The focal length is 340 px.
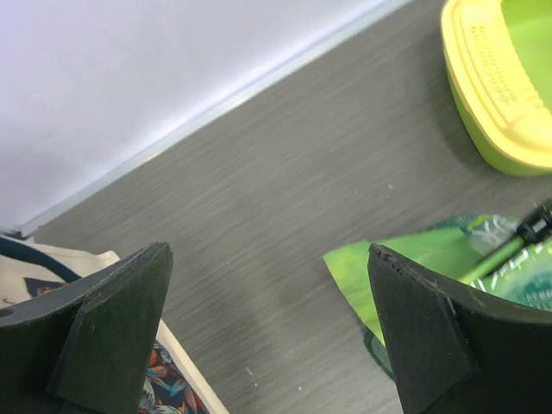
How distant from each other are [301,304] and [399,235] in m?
0.159

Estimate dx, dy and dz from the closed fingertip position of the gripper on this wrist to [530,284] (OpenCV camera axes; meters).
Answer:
(0.221, 0.046, 0.138)

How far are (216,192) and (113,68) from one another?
22.0 centimetres

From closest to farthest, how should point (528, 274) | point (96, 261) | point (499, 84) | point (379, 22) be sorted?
point (528, 274)
point (499, 84)
point (96, 261)
point (379, 22)

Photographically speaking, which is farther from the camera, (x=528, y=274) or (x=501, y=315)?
(x=528, y=274)

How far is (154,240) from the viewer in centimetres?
52.1

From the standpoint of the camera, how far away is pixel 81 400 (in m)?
0.080

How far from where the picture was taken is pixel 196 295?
1.571 ft

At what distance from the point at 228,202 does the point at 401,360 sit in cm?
42.3

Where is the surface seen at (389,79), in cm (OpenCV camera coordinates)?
(17.4, -19.9, 52.0)

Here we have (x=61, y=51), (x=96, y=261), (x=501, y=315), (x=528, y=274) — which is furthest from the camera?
(x=96, y=261)

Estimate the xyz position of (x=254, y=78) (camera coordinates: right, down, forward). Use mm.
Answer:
(-38, -226, 584)

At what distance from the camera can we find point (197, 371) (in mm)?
444

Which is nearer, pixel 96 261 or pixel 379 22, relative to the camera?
pixel 96 261

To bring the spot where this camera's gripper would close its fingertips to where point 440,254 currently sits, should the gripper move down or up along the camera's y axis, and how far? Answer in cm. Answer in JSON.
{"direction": "down", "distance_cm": 2.1}

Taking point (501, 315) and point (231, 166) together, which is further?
point (231, 166)

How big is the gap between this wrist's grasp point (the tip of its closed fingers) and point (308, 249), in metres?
0.322

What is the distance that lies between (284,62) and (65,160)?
39.5cm

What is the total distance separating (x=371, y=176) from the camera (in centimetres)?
47.9

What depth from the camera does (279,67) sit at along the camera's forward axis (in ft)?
1.902

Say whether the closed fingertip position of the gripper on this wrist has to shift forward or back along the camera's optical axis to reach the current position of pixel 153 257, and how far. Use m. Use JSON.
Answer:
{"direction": "back", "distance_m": 0.021}

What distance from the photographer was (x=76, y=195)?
58.5 cm

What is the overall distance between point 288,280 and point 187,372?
0.580 ft

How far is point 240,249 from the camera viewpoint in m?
0.487

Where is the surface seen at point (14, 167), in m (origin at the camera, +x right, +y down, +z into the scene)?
(-0.394, -0.062, 0.502)

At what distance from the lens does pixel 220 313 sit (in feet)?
1.521

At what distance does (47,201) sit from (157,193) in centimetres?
20.7
